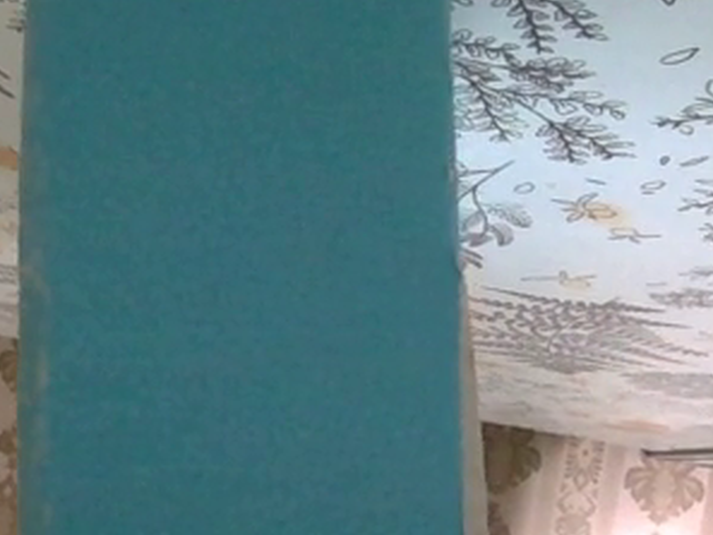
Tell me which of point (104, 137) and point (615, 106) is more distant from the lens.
Comparing point (615, 106) and point (104, 137), the more distant object is point (615, 106).

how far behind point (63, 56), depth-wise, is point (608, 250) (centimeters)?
Along the optical axis, point (608, 250) is offset behind point (63, 56) by 16.6 cm.

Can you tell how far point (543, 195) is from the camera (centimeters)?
The photo places point (543, 195) at a depth of 18.9 cm.

